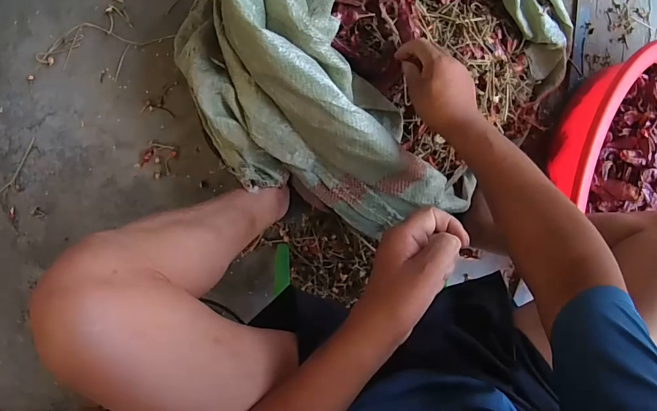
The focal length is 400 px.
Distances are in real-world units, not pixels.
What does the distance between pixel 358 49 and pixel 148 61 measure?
349 millimetres

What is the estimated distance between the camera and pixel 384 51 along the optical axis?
21.14 inches

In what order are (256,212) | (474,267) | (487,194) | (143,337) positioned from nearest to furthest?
(143,337), (487,194), (256,212), (474,267)

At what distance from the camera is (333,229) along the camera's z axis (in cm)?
74.2

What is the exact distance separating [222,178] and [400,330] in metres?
0.490

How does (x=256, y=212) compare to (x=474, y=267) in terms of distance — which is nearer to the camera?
(x=256, y=212)

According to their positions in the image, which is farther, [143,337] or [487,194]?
[487,194]

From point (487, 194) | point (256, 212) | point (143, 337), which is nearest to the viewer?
point (143, 337)

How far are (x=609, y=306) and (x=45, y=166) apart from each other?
34.31 inches

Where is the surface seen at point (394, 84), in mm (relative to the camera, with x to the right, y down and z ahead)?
(98, -179, 571)

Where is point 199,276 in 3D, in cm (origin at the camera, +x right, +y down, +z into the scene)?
(-13.6, 7.3, 40.5)

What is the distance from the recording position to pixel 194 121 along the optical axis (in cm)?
65.9

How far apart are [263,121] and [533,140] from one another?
0.554 meters

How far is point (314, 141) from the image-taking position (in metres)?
0.503

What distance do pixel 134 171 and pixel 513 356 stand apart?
0.666 metres

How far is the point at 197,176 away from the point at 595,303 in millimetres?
632

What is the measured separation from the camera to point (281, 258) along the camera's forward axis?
0.744 m

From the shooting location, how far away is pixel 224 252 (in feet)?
1.501

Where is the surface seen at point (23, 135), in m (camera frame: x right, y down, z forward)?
(-0.579, -0.146, 0.598)

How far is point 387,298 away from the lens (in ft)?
1.025

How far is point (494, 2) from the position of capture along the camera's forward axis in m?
0.605

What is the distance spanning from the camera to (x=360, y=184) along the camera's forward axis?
1.793ft

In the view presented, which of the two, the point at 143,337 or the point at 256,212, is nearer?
the point at 143,337
